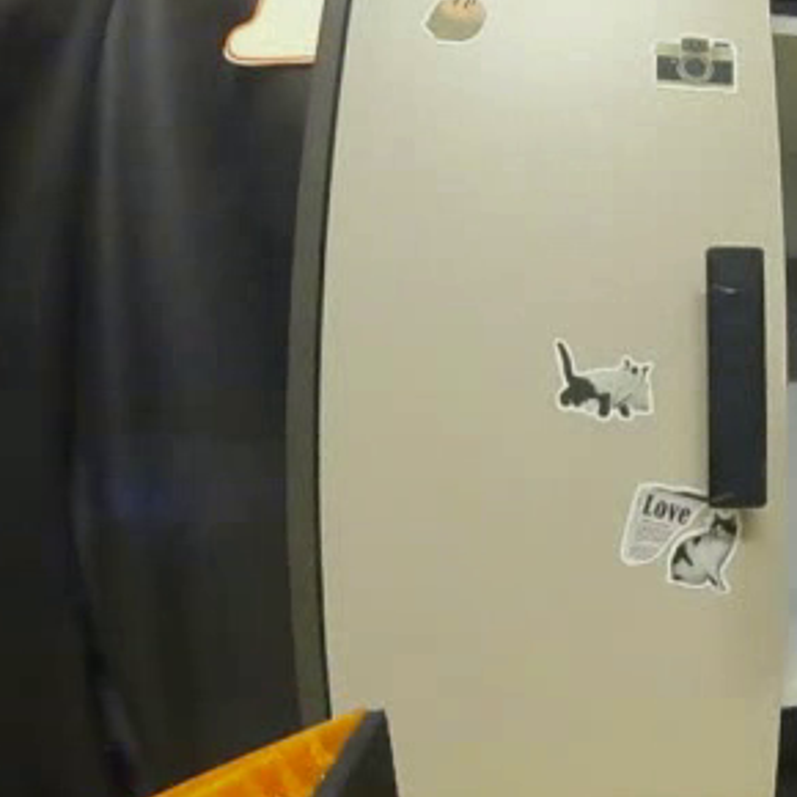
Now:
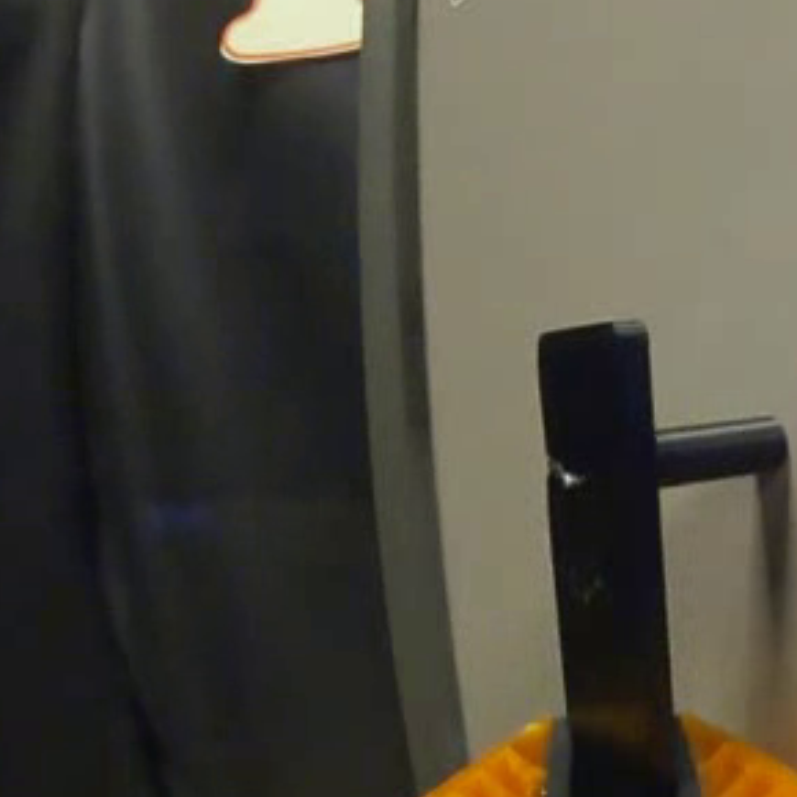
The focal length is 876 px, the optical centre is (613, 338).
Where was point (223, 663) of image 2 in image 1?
[168, 586]
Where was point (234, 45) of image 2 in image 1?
[235, 48]
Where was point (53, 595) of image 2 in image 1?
[27, 505]
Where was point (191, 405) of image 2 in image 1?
[166, 354]
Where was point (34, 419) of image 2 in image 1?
[31, 353]
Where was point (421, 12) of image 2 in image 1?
[354, 27]
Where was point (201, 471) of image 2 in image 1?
[169, 412]
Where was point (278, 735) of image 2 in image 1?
[209, 656]
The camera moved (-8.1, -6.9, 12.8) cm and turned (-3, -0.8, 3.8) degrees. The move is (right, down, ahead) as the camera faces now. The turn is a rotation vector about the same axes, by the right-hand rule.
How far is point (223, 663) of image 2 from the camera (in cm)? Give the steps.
In image 1: (168, 586)
Lens distortion: too large to triangulate
Estimated depth ~ 78.7 cm
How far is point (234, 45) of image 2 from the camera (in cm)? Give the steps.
In image 1: (235, 48)
Lens distortion: too large to triangulate
Estimated depth ~ 79.5 cm
